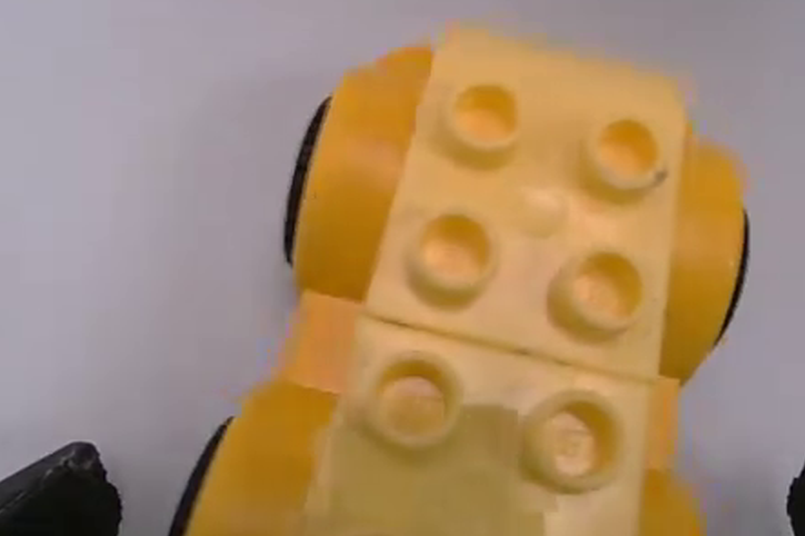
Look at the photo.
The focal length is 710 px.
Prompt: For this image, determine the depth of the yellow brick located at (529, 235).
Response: around 7.7 cm

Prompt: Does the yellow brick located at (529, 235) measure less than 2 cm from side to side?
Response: no

